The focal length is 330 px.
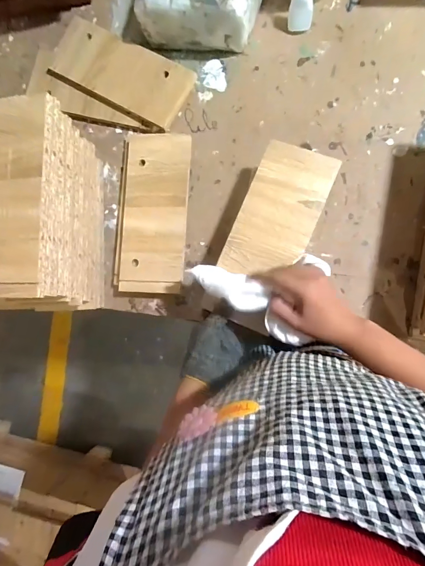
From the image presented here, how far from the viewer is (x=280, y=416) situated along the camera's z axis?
0.864 ft

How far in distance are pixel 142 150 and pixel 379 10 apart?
0.511 m

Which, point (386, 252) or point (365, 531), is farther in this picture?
point (386, 252)

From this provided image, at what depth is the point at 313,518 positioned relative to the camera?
0.175 meters

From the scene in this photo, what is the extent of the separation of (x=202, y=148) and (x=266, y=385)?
48.0cm

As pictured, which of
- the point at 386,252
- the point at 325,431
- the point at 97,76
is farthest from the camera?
the point at 97,76

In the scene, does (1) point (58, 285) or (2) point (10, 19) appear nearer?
(1) point (58, 285)

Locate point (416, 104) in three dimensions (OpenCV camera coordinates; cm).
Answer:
(35.7, -31.2, 56.9)

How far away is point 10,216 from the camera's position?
469mm

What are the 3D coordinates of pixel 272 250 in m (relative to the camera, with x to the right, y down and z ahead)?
(0.094, -0.052, 0.516)

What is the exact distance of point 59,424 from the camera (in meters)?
1.575

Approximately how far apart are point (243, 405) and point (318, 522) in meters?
0.122

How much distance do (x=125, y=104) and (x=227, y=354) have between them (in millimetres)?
521

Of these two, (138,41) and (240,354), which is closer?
(240,354)

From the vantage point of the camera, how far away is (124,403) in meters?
1.530

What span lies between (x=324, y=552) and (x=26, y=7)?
0.988m

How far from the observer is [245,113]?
621 mm

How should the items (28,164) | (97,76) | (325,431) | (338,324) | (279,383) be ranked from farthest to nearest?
(97,76), (28,164), (338,324), (279,383), (325,431)

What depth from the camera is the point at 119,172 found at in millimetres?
658

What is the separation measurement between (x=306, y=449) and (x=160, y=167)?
53.2cm

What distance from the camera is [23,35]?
71.2 cm

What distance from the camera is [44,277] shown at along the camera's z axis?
465 mm

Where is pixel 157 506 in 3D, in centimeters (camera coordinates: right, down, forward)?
(-4.0, 16.4, 23.8)
